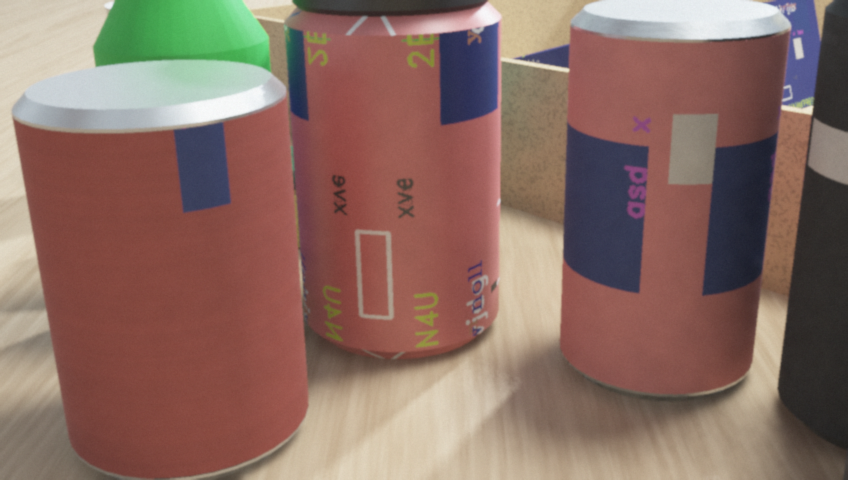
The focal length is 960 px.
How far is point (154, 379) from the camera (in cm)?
26.0
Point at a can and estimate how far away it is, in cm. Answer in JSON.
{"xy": [669, 191], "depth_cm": 28.6}
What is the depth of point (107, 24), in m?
0.34
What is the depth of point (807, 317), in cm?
28.2
